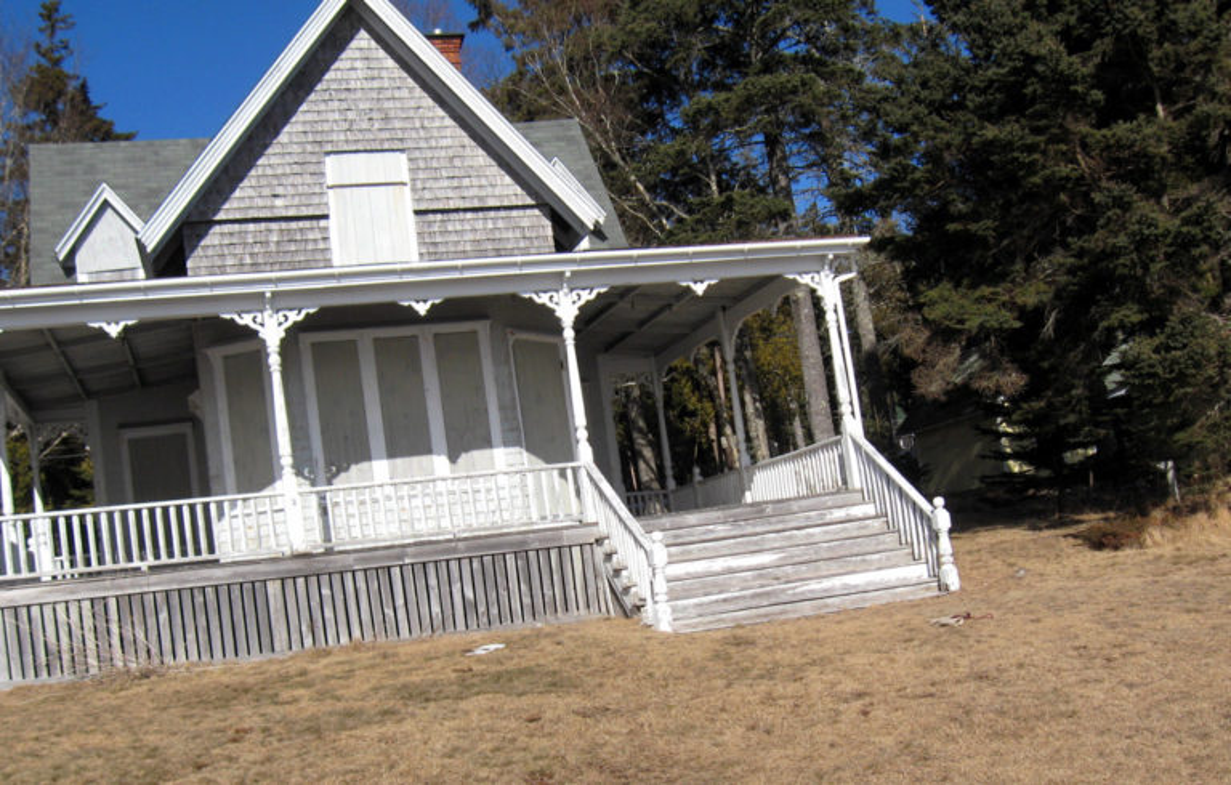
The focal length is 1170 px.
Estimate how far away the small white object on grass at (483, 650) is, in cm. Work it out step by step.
Edges: (466, 654), (505, 645)
Physical span ~ 39.7 cm
Span in the image = sqrt((505 - 466)**2 + (654 - 645)**2) = 40 px
Depth = focal length * physical span / span in the image = 1170 * 39.7 / 40 = 1161.2 cm
